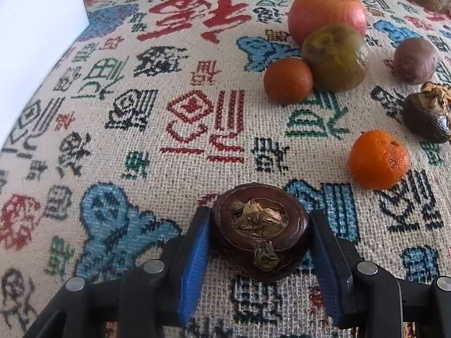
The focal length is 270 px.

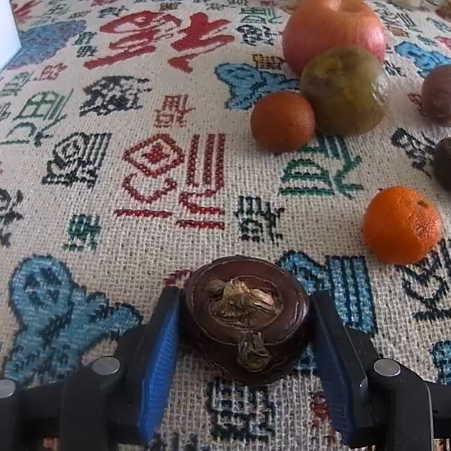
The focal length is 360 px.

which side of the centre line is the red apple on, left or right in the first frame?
right

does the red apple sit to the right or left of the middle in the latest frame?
right

